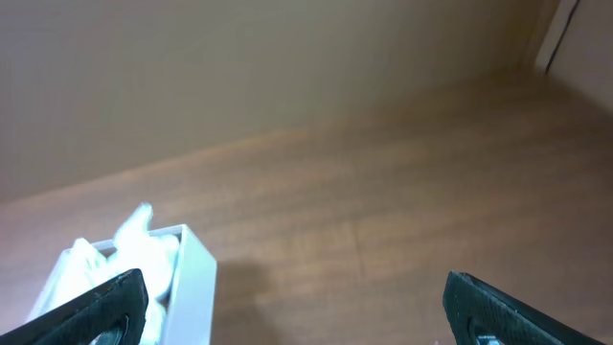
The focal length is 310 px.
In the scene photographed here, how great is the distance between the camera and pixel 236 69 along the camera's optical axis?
23.23 inches

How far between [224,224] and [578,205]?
1.750 ft

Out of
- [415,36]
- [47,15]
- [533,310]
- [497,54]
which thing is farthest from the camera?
[497,54]

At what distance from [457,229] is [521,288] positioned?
0.334ft

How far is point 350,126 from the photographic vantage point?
0.656m

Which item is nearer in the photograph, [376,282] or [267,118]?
[376,282]

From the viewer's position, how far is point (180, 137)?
67.5cm

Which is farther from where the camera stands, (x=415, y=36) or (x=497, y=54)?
(x=497, y=54)

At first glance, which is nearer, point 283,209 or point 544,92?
point 283,209

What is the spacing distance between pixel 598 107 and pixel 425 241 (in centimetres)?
42.3

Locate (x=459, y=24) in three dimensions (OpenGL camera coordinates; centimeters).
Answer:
(30.1, 28.4, -59.7)

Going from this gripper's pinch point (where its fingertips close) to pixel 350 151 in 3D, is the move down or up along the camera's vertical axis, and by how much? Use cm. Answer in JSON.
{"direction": "up", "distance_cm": 7.2}

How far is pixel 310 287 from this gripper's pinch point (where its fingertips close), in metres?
0.356

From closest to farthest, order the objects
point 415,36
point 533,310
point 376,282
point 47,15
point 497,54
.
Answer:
point 533,310, point 376,282, point 47,15, point 415,36, point 497,54

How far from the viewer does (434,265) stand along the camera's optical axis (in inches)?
16.28

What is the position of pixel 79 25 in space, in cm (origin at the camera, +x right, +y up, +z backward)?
(-36.0, 23.4, -49.4)

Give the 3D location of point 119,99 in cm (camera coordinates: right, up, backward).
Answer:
(-35.4, 13.8, -59.2)

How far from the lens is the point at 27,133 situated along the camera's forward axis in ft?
1.998

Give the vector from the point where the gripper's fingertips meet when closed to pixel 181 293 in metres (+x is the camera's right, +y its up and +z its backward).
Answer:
(-0.144, -0.110, -0.271)

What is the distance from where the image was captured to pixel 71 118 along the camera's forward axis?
0.602m

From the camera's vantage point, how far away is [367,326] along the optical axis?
0.379 meters

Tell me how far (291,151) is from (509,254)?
404mm

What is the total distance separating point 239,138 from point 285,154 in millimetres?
133

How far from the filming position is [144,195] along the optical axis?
0.640 metres

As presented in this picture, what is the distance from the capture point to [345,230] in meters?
0.481

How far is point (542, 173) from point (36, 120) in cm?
89.9

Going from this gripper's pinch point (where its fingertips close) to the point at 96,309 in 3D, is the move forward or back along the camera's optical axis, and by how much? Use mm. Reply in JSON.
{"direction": "back", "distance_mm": 25}
